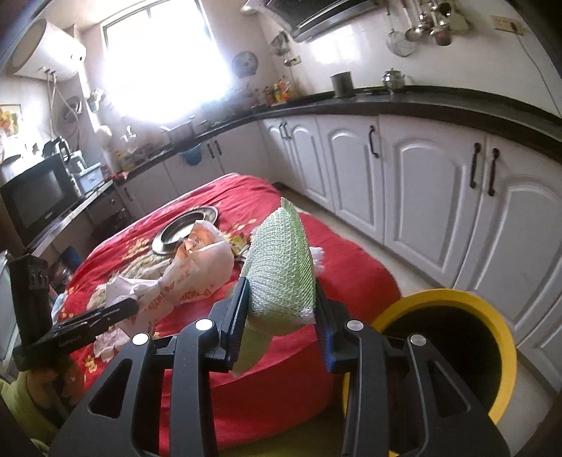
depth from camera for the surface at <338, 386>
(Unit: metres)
0.23 m
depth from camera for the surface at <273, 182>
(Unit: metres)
1.90 m
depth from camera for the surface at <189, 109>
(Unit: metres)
1.75 m
